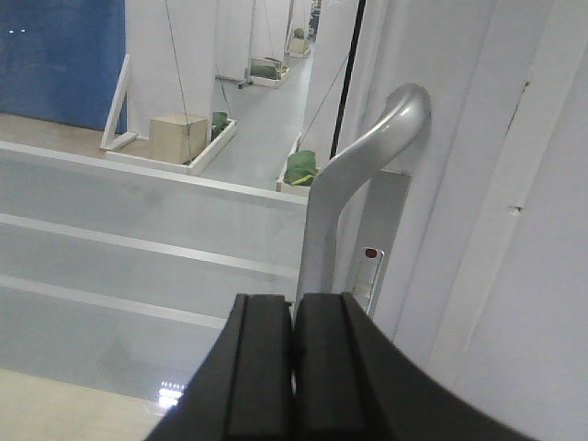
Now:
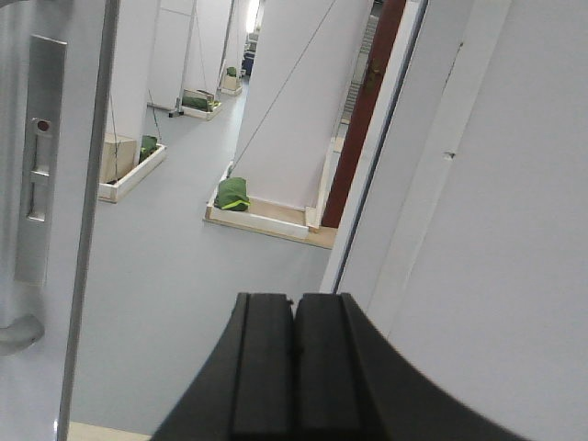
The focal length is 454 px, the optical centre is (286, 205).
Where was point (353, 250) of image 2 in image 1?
[402, 311]
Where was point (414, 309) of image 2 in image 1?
[477, 371]
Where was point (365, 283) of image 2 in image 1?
[418, 344]
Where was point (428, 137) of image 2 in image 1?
[487, 191]
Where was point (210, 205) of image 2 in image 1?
[280, 181]
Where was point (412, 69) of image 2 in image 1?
[463, 116]
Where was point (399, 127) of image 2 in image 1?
[450, 181]
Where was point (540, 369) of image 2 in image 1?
out of view
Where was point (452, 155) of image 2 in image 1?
[519, 209]
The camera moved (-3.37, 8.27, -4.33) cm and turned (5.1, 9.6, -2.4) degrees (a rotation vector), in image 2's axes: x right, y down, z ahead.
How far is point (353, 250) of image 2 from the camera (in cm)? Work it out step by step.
In image 1: (402, 311)
Lens distortion: small
Without the rotation = (402, 311) rotated by (-5.1, -9.6, 2.4) degrees = (320, 354)
Shift in y = 354 - 250 = 104 px
Pixels from centre = 354 - 205 = 149 px
Depth = (focal length × move down - pixels from centre × move ahead) / shift = (454 × 8.27 - 149 × (-4.33)) / 104 = (3754.58 - (-645.17)) / 104 = 4399.75 / 104 = 42.3 cm
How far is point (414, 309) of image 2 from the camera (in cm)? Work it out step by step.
In image 1: (477, 371)
Lens distortion: small
Without the rotation = (477, 371) rotated by (-5.1, -9.6, 2.4) degrees = (390, 414)
Shift in y = 414 - 309 = 105 px
Pixels from centre = 414 - 205 = 209 px
Depth = (focal length × move down - pixels from centre × move ahead) / shift = (454 × 8.27 - 209 × (-4.33)) / 105 = (3754.58 - (-904.97)) / 105 = 4659.55 / 105 = 44.4 cm
